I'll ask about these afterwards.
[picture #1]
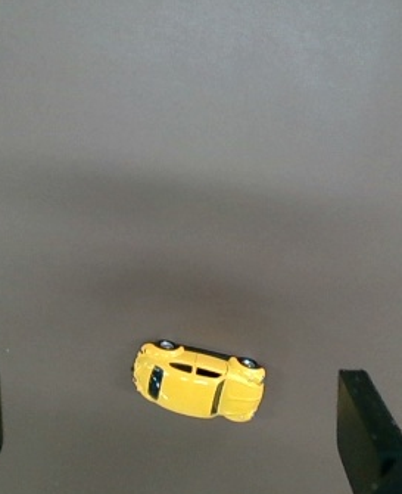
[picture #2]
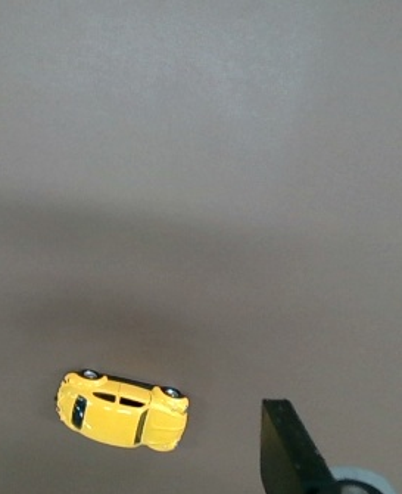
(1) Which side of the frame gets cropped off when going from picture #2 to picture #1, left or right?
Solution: right
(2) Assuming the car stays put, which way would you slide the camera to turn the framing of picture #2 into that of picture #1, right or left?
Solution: left
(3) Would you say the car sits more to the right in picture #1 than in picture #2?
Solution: yes
